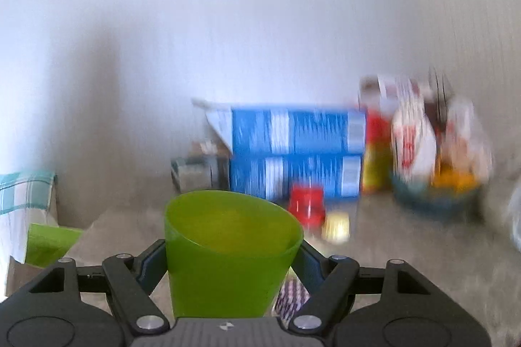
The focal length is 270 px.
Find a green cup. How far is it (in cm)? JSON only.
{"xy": [232, 246], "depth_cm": 15.0}
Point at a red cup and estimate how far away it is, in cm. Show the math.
Pixel: (306, 199)
Endpoints: (305, 226), (309, 185)
Size in the image = √((309 − 305)² + (226 − 185)²) = 41 px
Physical size ≈ 6.9 cm
Distance from the camera = focal length × physical size / size in the image = 270 × 6.9 / 41 = 45.4 cm
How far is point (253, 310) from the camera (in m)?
0.111
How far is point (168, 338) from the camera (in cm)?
5.1
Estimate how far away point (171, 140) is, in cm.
77.3
